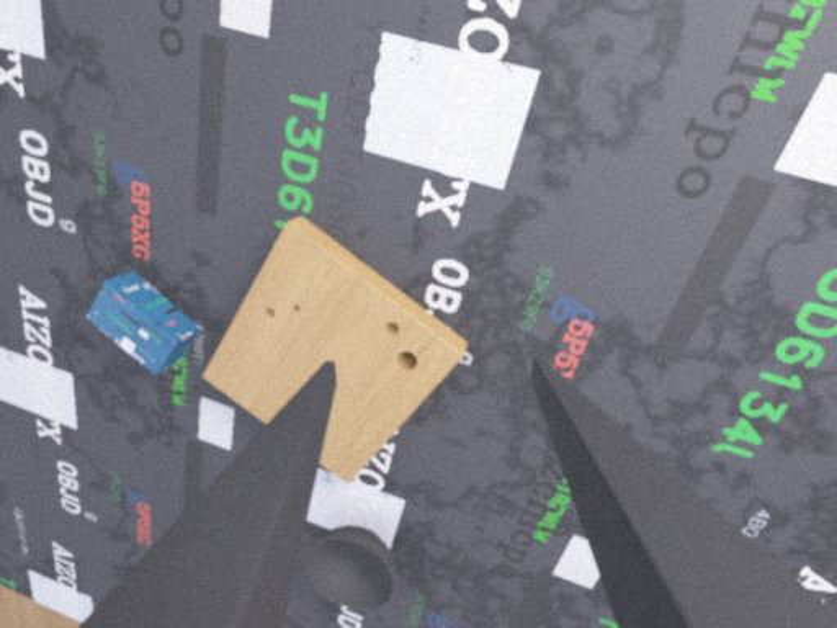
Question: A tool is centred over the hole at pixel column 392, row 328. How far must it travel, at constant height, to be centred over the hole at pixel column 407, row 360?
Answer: 27 mm

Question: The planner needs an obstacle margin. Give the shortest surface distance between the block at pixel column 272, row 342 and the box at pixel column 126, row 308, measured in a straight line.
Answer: 29 mm

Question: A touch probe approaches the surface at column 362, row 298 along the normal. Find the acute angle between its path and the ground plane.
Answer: 90 degrees

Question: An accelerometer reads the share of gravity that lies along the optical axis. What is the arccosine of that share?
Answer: 25 degrees

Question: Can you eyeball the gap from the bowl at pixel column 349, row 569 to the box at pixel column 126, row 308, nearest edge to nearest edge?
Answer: 205 mm

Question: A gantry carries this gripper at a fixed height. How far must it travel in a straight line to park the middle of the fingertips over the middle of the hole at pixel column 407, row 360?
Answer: 103 mm

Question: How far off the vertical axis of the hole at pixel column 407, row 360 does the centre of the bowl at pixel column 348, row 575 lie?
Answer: 226 mm

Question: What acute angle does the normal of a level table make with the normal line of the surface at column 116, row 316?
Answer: 0 degrees

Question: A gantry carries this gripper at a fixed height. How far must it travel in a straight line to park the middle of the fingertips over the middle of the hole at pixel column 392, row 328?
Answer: 90 mm

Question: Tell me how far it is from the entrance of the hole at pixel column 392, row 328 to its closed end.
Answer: 8 mm

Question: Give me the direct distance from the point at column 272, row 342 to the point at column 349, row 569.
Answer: 255 mm

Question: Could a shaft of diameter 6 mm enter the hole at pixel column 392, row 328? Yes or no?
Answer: yes

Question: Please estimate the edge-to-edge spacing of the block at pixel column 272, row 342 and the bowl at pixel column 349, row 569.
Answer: 49 mm

